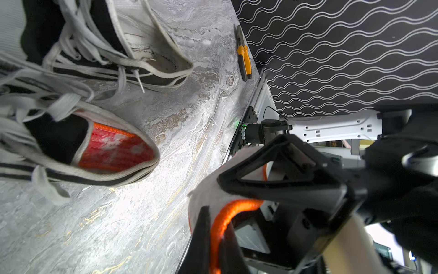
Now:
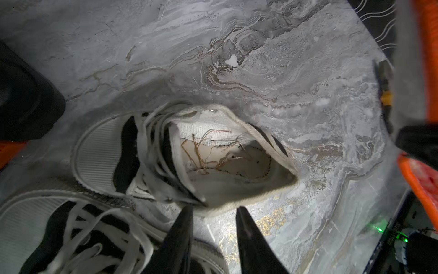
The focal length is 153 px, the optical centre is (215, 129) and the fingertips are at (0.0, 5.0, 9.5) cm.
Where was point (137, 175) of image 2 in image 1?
[61, 37]
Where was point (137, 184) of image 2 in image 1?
[61, 50]
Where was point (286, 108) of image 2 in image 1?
[184, 39]
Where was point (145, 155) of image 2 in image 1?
[74, 13]
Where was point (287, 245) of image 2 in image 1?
[189, 133]
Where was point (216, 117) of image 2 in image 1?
[133, 9]
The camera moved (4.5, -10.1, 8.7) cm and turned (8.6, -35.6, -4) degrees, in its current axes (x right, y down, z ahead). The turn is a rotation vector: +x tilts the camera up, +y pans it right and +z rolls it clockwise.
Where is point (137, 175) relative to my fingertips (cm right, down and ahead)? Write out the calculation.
Match in image 1: (61, 37)
Lens distortion: small, but non-square pixels can throw off triangulation
Depth by eye ≈ 14.3 cm
Right of the camera ≈ -7.3 cm
Down from the camera ≈ 4.0 cm
Offset = (right, down, depth) − fingertips = (-7.3, 4.0, 14.3) − (0.0, 5.0, 9.5) = (-7.3, -1.0, 4.8) cm
Between the fingers? no
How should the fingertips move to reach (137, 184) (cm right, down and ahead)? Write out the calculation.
Match in image 1: (61, 50)
Lens distortion: small, but non-square pixels can throw off triangulation
Depth by eye ≈ 14.6 cm
Right of the camera ≈ -7.4 cm
Down from the camera ≈ 4.9 cm
Offset = (right, down, depth) − fingertips = (-7.4, 4.9, 14.6) − (0.0, 5.0, 9.5) = (-7.4, -0.1, 5.1) cm
Between the fingers? no
